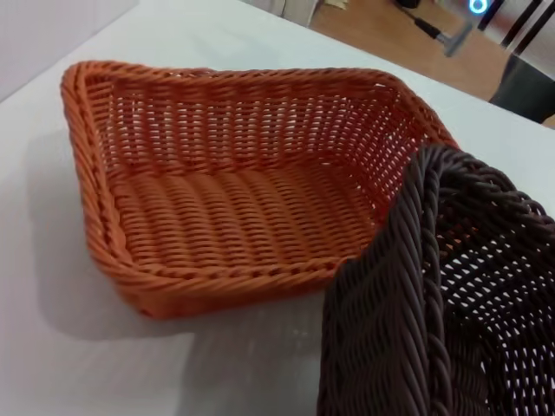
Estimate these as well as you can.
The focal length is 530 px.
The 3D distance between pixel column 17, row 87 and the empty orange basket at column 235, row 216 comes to 26.9 centimetres.
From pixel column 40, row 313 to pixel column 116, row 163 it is 15.8 centimetres.
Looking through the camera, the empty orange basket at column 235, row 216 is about 50.0 centimetres away.
